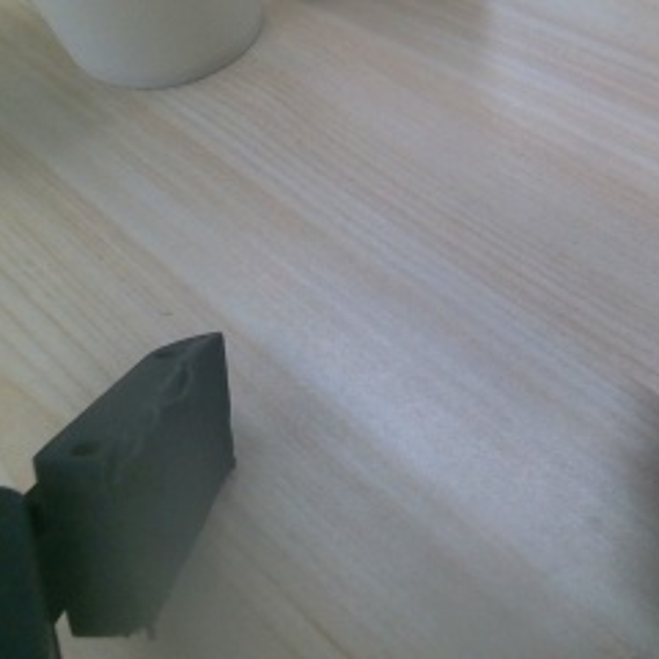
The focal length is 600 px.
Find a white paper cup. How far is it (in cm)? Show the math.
Location: (146, 45)
Edges: (64, 43), (248, 43)
Span in the image = 248 - 64 = 184 px
True span ≈ 4.5 cm
Depth = focal length · true span / span in the image = 600 · 4.5 / 184 = 14.7 cm
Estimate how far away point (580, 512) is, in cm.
9.9
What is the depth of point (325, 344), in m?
0.116
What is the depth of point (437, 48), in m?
0.160
